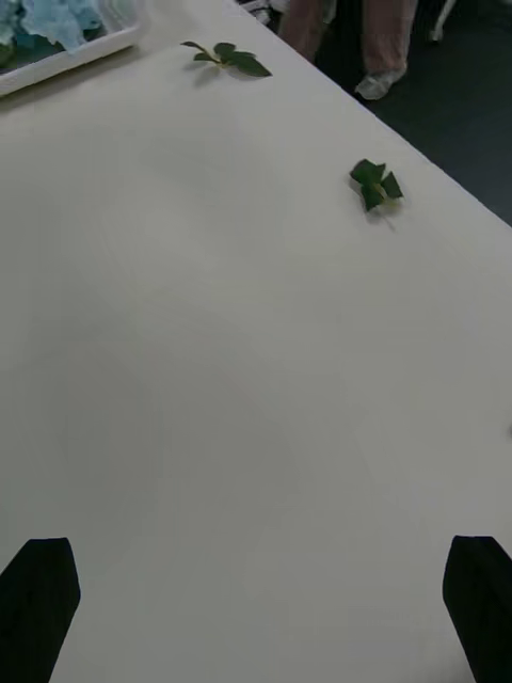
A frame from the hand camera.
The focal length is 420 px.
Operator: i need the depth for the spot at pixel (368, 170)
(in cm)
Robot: roughly 51.4 centimetres
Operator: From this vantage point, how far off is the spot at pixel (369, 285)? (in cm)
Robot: roughly 46.0 centimetres
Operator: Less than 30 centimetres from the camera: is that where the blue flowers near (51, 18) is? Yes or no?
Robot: no
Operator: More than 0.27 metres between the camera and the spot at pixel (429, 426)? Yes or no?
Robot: yes
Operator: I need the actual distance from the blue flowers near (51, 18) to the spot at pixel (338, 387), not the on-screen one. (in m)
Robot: roughly 0.707 metres
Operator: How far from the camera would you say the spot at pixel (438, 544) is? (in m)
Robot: roughly 0.338 metres
